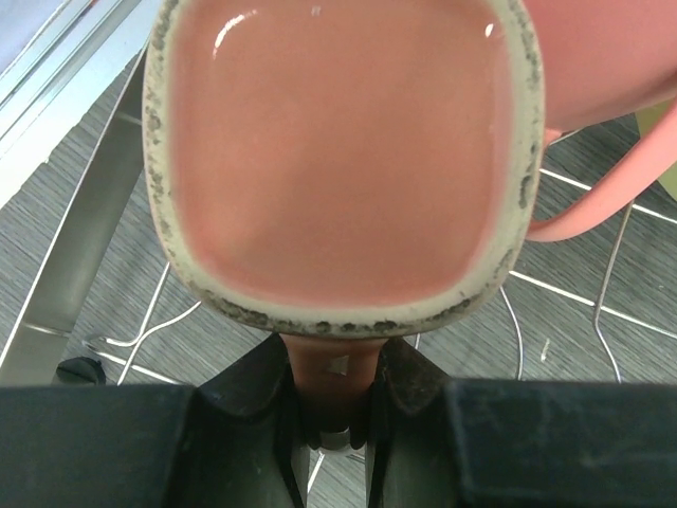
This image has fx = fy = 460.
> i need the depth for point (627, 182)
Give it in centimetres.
12.1 centimetres
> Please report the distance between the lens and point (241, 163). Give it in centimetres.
7.4 centimetres
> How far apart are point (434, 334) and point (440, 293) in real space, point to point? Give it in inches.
5.6 inches
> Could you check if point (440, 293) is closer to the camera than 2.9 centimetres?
No
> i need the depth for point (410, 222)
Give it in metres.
0.073 metres
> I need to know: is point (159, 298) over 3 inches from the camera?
Yes
